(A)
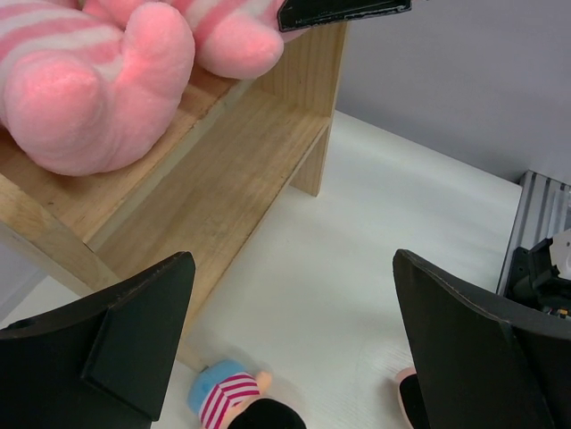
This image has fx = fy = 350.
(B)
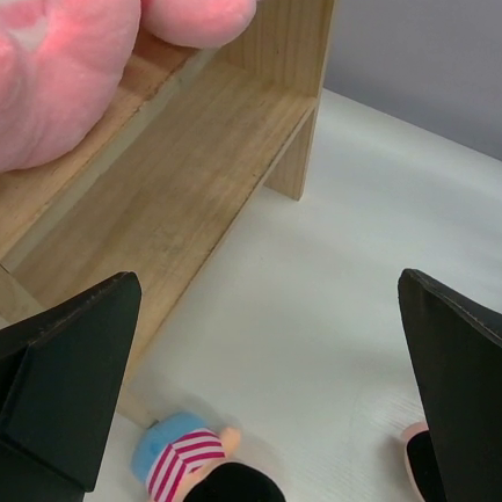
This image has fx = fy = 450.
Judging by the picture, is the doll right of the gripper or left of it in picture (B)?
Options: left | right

left

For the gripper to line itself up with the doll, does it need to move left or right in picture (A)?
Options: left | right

left

